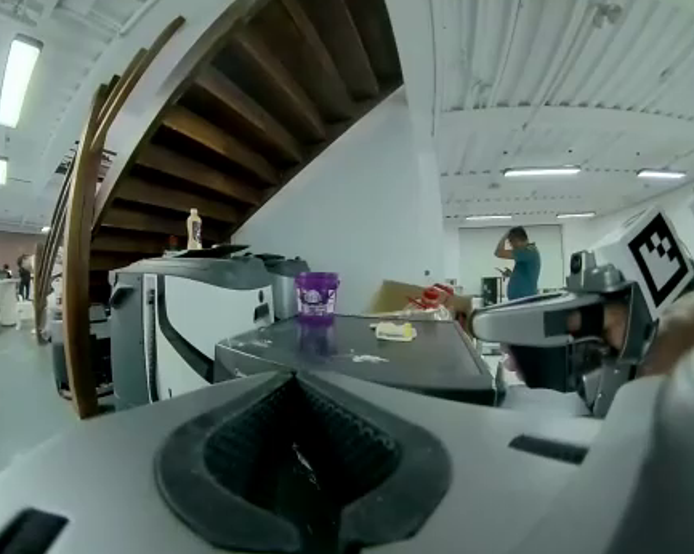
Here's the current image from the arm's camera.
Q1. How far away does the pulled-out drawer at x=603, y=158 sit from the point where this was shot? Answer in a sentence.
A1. I can't tell, because I don't see any pulled-out drawer.

